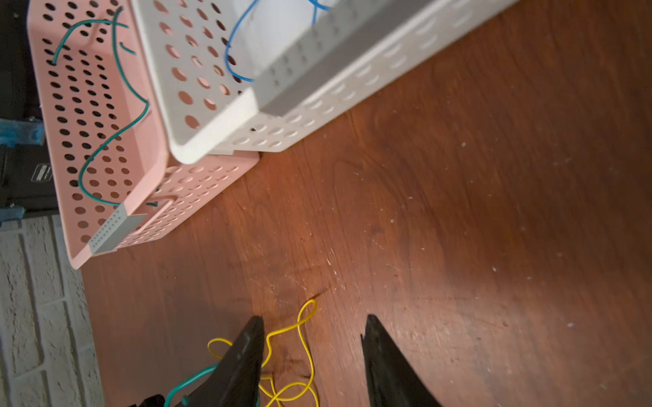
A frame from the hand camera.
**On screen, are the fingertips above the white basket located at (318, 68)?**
no

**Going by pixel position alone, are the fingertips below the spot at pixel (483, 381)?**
no

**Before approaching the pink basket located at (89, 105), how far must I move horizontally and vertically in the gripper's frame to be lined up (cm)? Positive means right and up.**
(-27.7, 6.0)

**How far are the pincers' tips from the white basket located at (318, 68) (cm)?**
9.4

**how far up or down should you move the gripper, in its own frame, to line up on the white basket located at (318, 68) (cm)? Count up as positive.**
9.0

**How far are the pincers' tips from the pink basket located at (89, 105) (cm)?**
36.6

